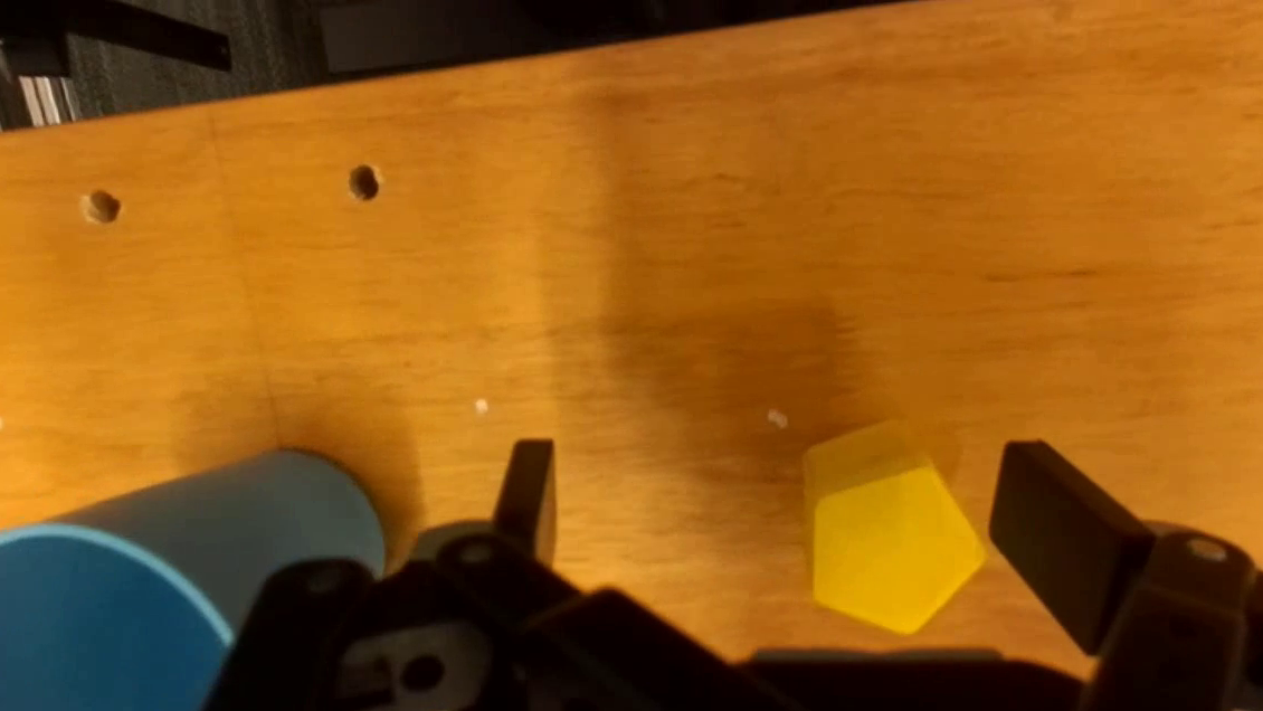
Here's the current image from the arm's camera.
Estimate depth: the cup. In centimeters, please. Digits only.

19

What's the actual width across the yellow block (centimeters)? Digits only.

3

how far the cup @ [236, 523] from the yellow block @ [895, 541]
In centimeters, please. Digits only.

14

